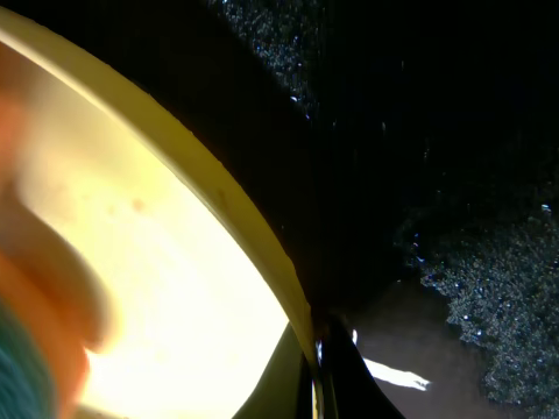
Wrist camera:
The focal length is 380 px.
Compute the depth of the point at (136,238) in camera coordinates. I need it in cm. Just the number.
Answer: 9.8
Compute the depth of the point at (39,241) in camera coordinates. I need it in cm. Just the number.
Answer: 10.9
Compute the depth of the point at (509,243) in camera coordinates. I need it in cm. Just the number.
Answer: 7.2
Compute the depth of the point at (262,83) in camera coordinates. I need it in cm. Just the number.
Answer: 7.1
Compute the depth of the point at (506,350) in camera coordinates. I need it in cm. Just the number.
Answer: 8.6
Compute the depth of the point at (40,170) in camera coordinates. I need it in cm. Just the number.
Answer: 9.6
